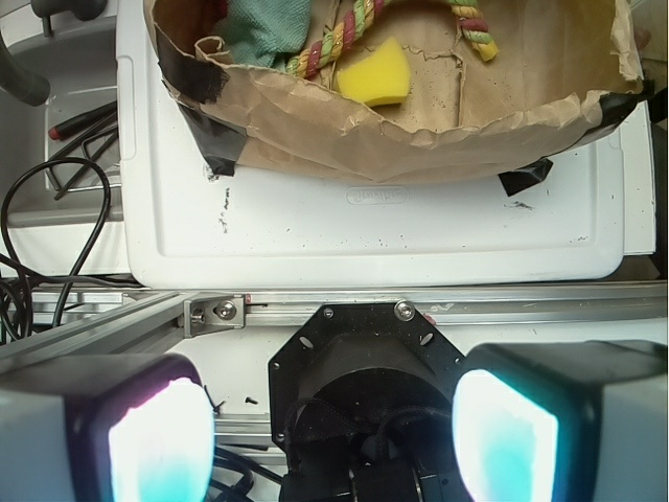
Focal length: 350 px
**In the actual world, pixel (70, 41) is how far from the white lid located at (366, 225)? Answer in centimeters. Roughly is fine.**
31 cm.

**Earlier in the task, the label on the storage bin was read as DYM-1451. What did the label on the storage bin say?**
DYM-1451

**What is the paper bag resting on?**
The paper bag is resting on a white plastic lid.

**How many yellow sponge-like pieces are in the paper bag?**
There is one yellow sponge-like piece in the bag.

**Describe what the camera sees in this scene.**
An open brown paper bag with black tape on it sits on a white plastic lid, holding a colourful rope, a teal cloth and a yellow piece that looks like sponge. Below it are metal rails and a black mount, with two brightly glowing gripper fingers at the bottom edge. Black cables and some tools lie in a grey tray area on the left.

